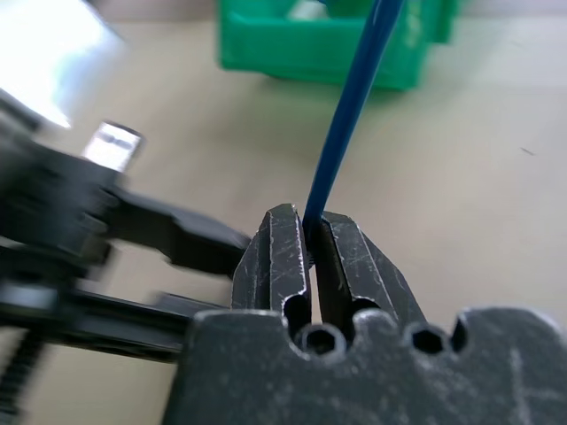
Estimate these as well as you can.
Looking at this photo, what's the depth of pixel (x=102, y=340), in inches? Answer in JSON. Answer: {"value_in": 3.9}
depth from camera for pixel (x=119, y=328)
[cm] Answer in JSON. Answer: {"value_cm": 10.3}
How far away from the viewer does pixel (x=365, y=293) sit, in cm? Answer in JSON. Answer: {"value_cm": 6.5}
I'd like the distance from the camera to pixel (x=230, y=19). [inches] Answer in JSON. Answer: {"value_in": 7.0}
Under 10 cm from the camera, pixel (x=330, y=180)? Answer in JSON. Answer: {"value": true}
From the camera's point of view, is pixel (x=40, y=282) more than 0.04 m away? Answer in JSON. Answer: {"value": true}
